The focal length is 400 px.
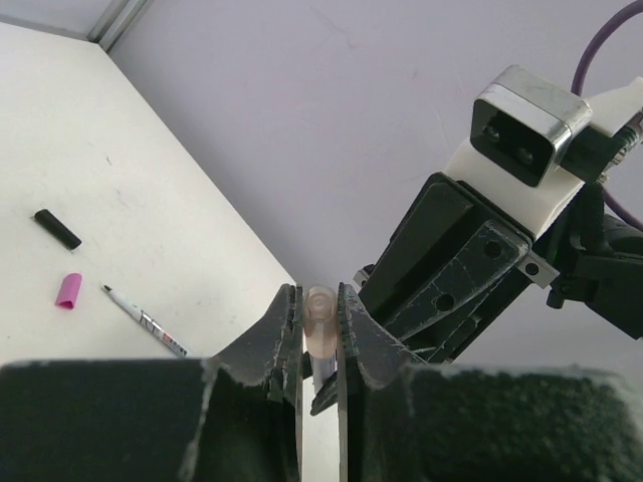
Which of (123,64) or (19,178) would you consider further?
(123,64)

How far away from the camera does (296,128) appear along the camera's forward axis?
0.60 metres

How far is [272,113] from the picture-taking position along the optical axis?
602 mm

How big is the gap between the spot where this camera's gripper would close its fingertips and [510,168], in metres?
0.11

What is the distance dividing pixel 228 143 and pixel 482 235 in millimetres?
530

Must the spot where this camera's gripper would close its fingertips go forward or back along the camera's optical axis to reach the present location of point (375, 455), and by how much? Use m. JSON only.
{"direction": "back", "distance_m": 0.095}

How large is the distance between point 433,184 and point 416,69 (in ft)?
1.34

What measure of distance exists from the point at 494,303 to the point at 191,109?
1.885 ft

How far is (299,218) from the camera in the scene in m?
0.64

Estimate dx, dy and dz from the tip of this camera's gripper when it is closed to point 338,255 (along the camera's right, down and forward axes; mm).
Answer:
(26, -1, 495)

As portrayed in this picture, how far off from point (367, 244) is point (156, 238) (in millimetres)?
316

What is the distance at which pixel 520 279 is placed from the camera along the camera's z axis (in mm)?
201

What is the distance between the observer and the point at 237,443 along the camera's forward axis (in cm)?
4.9

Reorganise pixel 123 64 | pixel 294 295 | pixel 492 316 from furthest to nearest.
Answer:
pixel 123 64, pixel 492 316, pixel 294 295

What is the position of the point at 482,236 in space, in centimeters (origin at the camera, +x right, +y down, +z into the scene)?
(7.3, -0.4, 17.8)

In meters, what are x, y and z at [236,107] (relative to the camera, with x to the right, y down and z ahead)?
(-0.133, -0.214, 0.612)

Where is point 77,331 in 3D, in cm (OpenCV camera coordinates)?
(-19.7, 7.0, 31.5)

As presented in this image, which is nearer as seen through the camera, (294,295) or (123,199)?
(294,295)

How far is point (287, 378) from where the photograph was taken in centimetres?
7.3

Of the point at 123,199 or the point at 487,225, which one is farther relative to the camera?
the point at 123,199

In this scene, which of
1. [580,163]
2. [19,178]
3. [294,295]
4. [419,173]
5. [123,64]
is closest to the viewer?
[294,295]

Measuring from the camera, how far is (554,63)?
0.49 metres

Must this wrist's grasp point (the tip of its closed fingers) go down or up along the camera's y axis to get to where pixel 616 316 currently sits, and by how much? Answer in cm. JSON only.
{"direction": "down", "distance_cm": 2.7}

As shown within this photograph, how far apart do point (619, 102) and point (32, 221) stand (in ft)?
1.37

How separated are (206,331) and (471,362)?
0.45 m

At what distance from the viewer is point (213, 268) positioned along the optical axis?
0.50 metres

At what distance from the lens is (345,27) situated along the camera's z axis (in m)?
0.54
